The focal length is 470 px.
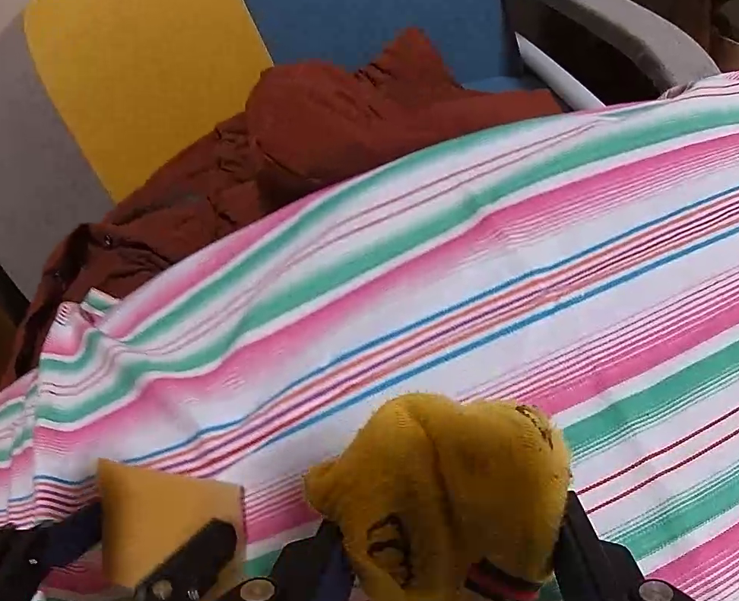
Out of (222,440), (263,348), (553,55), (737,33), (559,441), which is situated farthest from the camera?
(553,55)

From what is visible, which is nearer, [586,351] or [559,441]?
[559,441]

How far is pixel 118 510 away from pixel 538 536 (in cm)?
17.2

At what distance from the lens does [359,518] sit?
3.96 inches

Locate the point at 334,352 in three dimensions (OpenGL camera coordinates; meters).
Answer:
(-0.016, -0.024, -0.214)

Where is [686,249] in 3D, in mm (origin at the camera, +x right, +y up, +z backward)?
(142, 29, -178)

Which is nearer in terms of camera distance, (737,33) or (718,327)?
(718,327)

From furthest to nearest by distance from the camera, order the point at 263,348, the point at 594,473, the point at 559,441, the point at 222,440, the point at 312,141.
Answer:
the point at 312,141 → the point at 263,348 → the point at 222,440 → the point at 594,473 → the point at 559,441

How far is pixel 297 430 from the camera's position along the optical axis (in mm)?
199

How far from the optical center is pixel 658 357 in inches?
6.20

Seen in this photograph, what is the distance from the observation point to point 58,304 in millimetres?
544

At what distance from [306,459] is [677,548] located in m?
0.15

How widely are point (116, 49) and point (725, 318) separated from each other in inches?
33.66

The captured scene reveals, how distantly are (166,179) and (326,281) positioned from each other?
0.57 metres

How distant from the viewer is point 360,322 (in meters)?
0.22

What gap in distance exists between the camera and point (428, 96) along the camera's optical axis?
0.49 metres

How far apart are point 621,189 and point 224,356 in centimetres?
22.3

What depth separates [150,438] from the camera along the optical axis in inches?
9.07

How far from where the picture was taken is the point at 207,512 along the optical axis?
0.548 ft

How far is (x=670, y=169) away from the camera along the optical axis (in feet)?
0.67

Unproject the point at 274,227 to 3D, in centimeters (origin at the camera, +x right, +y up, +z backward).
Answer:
(-5.8, 4.5, -27.9)

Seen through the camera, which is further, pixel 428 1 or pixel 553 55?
pixel 553 55

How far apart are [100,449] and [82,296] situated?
35.6 cm
